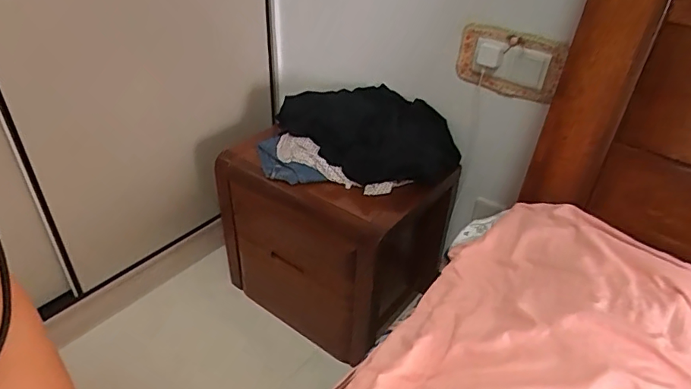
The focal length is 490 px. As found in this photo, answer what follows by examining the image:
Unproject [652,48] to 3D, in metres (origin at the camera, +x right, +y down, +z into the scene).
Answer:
(0.472, -0.225, 0.751)

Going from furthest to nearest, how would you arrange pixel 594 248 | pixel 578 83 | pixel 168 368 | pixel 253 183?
1. pixel 168 368
2. pixel 253 183
3. pixel 578 83
4. pixel 594 248

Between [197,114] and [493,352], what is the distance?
118.0 cm

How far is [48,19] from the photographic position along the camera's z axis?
164.1cm

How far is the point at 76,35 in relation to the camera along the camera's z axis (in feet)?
5.394

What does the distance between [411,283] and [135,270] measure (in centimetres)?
81.4

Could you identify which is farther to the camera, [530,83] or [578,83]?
[530,83]

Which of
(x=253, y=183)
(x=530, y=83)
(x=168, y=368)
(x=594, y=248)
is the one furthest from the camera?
(x=168, y=368)

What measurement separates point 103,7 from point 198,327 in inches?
43.28

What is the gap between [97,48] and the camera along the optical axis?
5.366 ft

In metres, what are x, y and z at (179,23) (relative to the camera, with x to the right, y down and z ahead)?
(-0.532, -0.546, 1.566)

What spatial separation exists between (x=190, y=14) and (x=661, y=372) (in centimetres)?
152.6

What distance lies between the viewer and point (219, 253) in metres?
1.632

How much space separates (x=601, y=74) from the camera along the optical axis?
82.1 centimetres

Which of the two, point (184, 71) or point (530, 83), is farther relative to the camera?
point (184, 71)

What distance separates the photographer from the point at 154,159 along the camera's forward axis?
151.5cm

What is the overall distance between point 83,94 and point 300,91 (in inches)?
28.20

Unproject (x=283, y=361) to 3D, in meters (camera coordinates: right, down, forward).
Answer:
(-0.189, 0.509, 1.494)

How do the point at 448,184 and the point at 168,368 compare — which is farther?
the point at 168,368

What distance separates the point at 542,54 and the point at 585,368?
700 mm

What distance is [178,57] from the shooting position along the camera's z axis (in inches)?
61.41

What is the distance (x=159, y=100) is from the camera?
154.1 cm

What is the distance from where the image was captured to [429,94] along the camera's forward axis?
1404 millimetres
